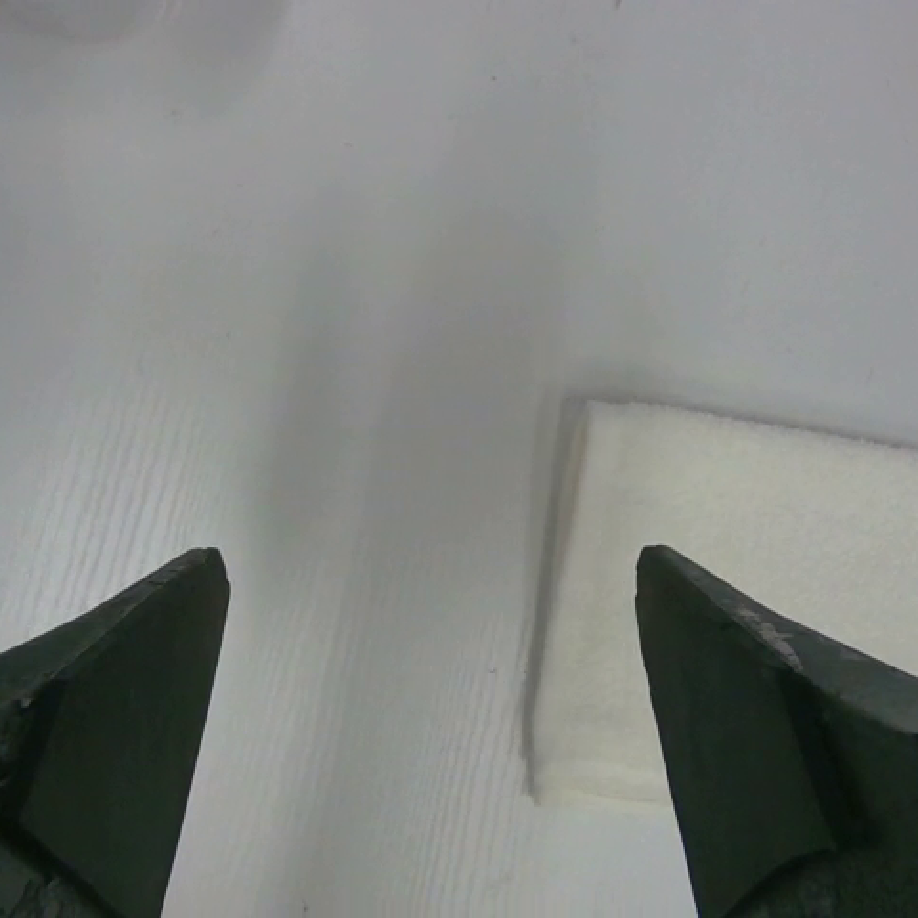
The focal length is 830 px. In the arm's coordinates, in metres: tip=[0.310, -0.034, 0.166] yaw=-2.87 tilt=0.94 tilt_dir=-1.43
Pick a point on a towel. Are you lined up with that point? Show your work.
Towel: pixel (917, 574)
Spot straight below the gripper: (358, 534)
Error right in the image ~ 0.232 m
Error up in the image ~ -0.020 m
Image right, in the arm's axes = (cos(yaw), sin(yaw)) = (cos(-2.87), sin(-2.87)) = (-0.963, -0.268)
Image up, in the arm's axes = (-sin(yaw), cos(yaw)) = (0.268, -0.963)
Move = error right * image right + error up * image up = 0.232 * (-0.963, -0.268) + (-0.020) * (0.268, -0.963) = (-0.229, -0.043) m
New position = tip + move = (0.310, -0.034) + (-0.229, -0.043) = (0.081, -0.077) m
Length of the move = sqrt((-0.229)**2 + (-0.043)**2) = 0.233 m
Lined up (within 0.02 m)? 0.233 >= 0.02, so no
